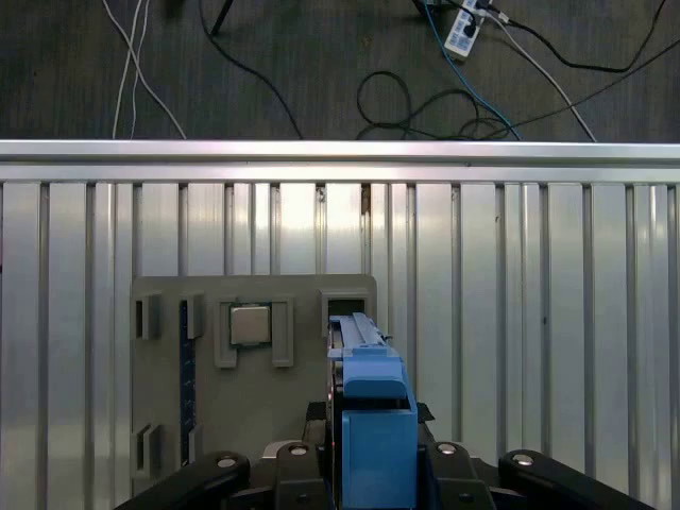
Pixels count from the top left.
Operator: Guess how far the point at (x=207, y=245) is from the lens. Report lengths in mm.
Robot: 367 mm
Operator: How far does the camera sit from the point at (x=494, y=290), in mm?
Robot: 375 mm
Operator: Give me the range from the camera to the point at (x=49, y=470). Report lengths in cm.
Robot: 35.8 cm
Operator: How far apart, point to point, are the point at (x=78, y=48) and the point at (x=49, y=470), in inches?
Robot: 50.0 in
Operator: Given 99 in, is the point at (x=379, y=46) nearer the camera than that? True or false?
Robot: True
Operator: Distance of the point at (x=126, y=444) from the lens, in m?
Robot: 0.361 m
